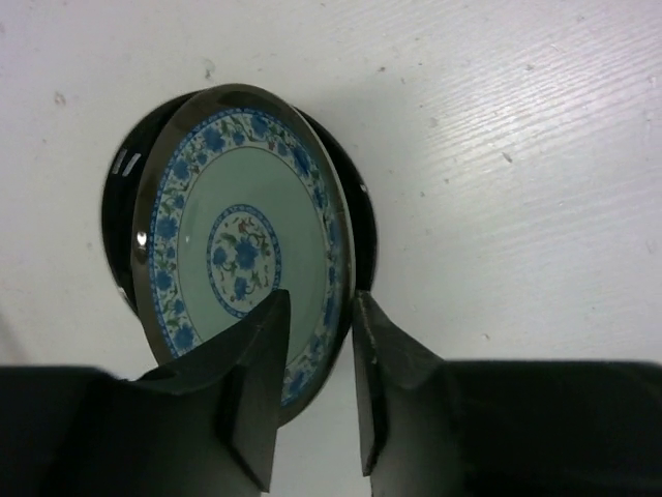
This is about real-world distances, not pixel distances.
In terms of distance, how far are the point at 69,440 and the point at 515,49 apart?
0.692 feet

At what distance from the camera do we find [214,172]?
0.20m

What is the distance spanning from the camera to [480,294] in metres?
0.21

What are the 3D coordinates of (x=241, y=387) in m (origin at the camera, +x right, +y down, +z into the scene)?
(-0.016, 0.026, 0.073)

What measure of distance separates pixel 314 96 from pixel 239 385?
16.5cm

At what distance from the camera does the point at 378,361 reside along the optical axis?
8.1cm

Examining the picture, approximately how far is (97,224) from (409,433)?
25.0cm

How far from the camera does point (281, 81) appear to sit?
8.04 inches

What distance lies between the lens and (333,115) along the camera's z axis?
0.669 ft

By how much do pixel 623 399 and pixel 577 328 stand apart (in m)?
0.21

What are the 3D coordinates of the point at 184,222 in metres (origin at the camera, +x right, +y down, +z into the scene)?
(-0.074, -0.012, 0.207)

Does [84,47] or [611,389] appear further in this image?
[84,47]

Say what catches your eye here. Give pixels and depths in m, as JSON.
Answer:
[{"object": "black round dish", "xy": [112, 212], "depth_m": 0.217}, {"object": "teal-blue patterned plate", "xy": [243, 259], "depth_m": 0.203}]

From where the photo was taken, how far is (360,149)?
206mm

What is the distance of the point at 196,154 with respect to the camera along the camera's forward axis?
194 millimetres

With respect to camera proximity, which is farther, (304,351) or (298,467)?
(298,467)

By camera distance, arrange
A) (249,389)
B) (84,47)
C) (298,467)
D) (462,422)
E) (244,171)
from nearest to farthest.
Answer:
(462,422) < (249,389) < (244,171) < (84,47) < (298,467)

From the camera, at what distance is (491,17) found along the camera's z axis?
0.18 meters
